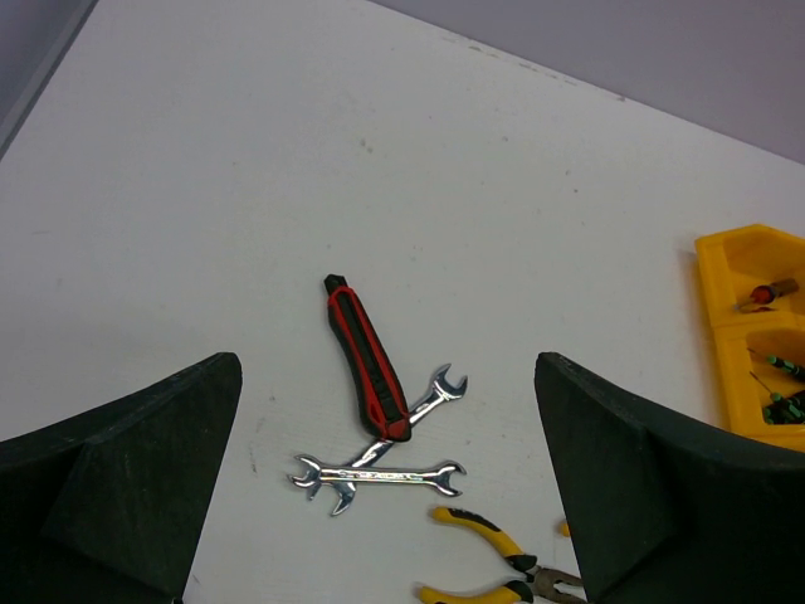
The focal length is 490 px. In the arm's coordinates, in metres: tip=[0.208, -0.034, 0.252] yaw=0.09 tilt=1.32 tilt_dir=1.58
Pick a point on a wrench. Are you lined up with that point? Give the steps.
Wrench: pixel (320, 472)
Spot straight below the gripper: (306, 464)
Offset right in the image ≈ 0.012 m
Offset up in the image ≈ -0.006 m
Image right, in the arm's axes = (cos(yaw), sin(yaw)) = (cos(0.09), sin(0.09)) = (0.996, 0.090)
Image up, in the arm's axes = (-sin(yaw), cos(yaw)) = (-0.090, 0.996)
Move = offset right × image right + offset up × image up = 0.012 × (0.996, 0.090) + (-0.006) × (-0.090, 0.996) = (0.012, -0.005) m
Target = tip + move = (0.208, -0.034) + (0.012, -0.005) = (0.220, -0.039) m
Distance to move = √(0.012² + (-0.005)²) = 0.013 m
Lined up (within 0.02 m)? 0.013 < 0.02, so yes
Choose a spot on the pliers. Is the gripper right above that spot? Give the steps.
Pliers: pixel (541, 581)
Spot straight below the gripper: (306, 464)
Offset right in the image ≈ 0.194 m
Offset up in the image ≈ -0.088 m
Image right, in the arm's axes = (cos(yaw), sin(yaw)) = (cos(0.09), sin(0.09)) = (0.996, 0.090)
Image up, in the arm's axes = (-sin(yaw), cos(yaw)) = (-0.090, 0.996)
Move = offset right × image right + offset up × image up = 0.194 × (0.996, 0.090) + (-0.088) × (-0.090, 0.996) = (0.201, -0.070) m
Target = tip + move = (0.208, -0.034) + (0.201, -0.070) = (0.409, -0.104) m
Distance to move = √(0.201² + (-0.070)²) = 0.213 m
Lined up (within 0.02 m)? 0.213 ≥ 0.02, so no
